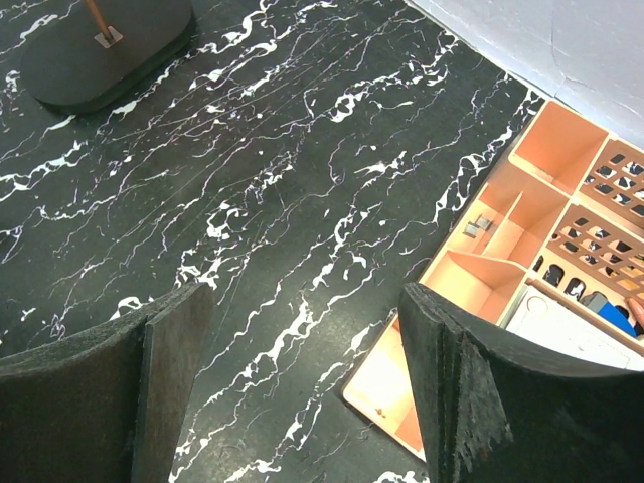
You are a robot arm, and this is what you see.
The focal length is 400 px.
**Question:** What is the true 3D distance from pixel x=508, y=105 to pixel x=604, y=159?
[A] 0.04 meters
[B] 0.07 meters
[C] 0.13 meters
**Answer:** [C]

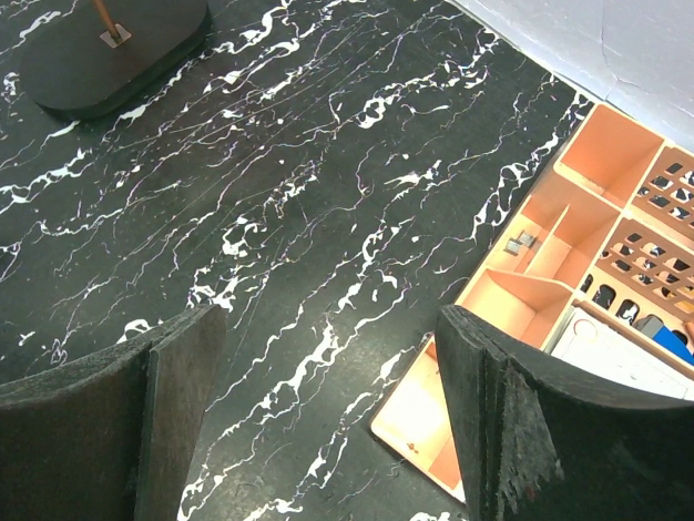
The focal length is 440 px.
**Question:** What is the true 3D distance from pixel x=198, y=484 to pixel x=660, y=309?
[A] 0.88 meters
[B] 0.43 meters
**Answer:** [B]

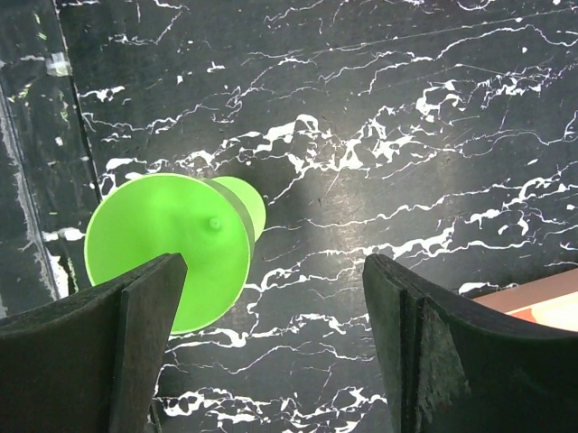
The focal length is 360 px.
**Question:** What is the true 3D distance from pixel x=216, y=15 to pixel x=262, y=392?
[A] 0.37 meters
[B] 0.19 meters
**Answer:** [A]

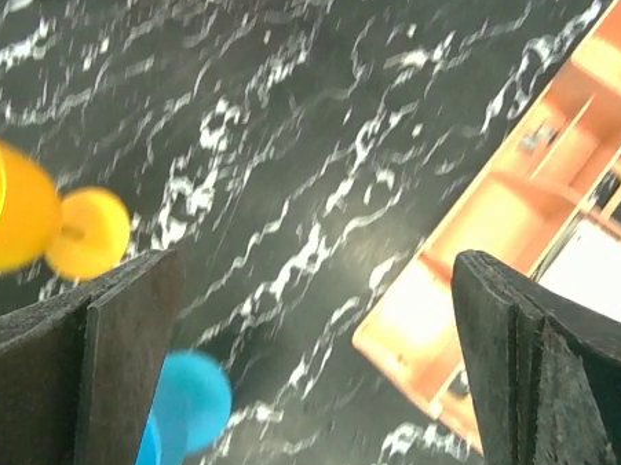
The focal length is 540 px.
**Question:** What is the true 3D distance from pixel x=479, y=381 to pixel x=226, y=196?
[A] 0.50 meters
[B] 0.71 meters
[C] 0.35 meters
[D] 1.01 meters
**Answer:** [C]

